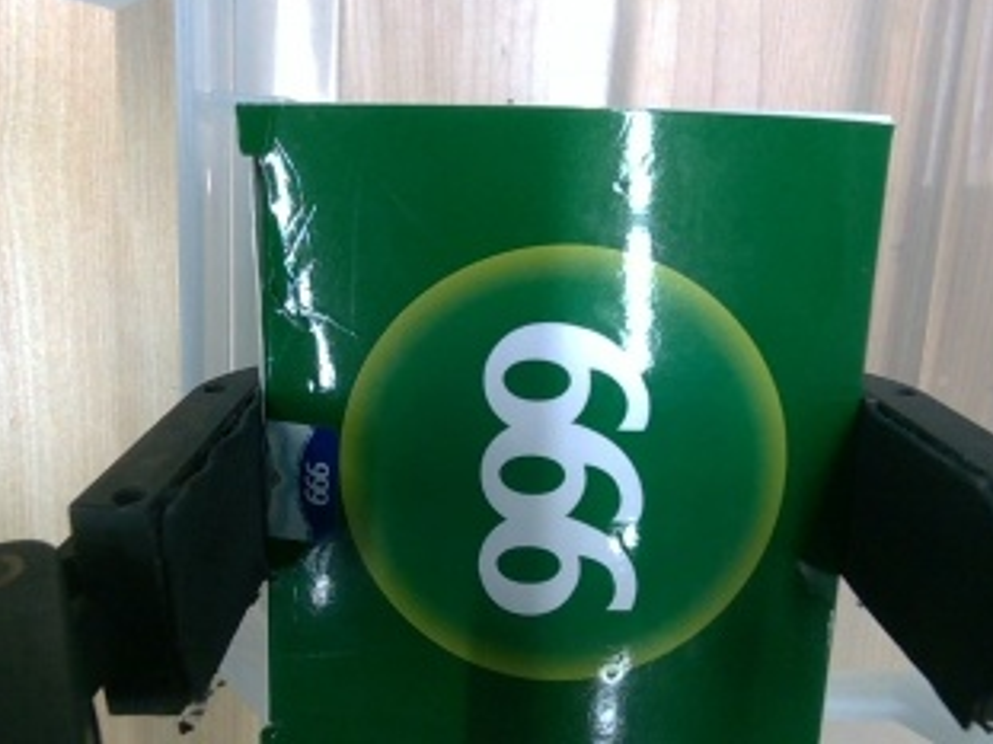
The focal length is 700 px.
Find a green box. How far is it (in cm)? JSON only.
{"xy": [560, 298], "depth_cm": 7.9}
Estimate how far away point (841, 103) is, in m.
0.197
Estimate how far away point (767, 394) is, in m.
0.082
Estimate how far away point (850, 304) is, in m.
0.081
